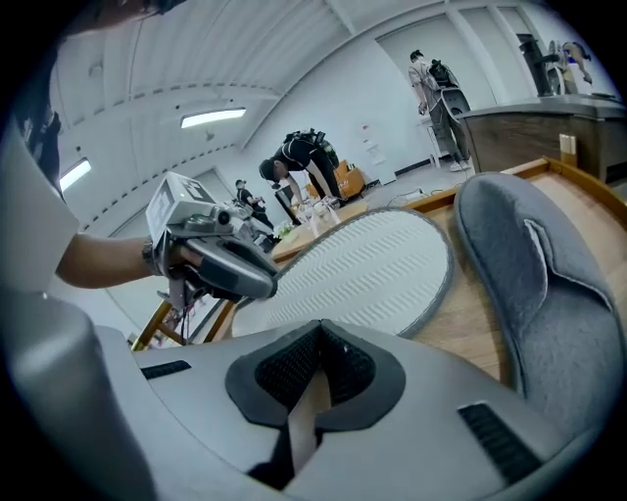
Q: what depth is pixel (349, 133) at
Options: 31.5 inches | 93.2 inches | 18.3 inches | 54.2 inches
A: 93.2 inches
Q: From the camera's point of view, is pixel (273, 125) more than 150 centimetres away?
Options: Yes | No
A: Yes
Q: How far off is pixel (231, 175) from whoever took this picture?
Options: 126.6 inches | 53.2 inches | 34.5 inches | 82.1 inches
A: 126.6 inches
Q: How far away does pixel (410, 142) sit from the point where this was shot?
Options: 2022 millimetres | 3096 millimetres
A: 2022 millimetres
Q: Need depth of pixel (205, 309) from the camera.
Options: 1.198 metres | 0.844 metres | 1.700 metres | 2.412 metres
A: 2.412 metres
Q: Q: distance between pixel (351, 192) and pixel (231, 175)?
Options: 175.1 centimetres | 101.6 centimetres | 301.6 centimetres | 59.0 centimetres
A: 301.6 centimetres
